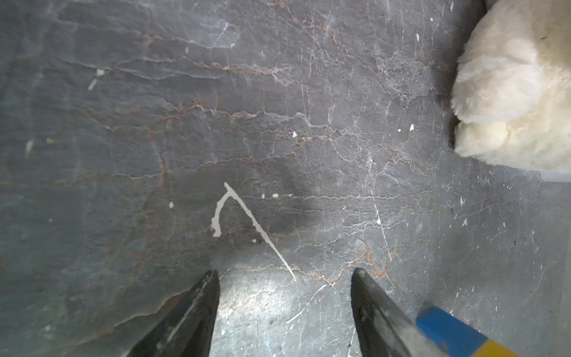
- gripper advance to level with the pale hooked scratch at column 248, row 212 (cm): 2.3
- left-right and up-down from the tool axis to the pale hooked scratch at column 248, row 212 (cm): left by 2.0, then up by 2.1
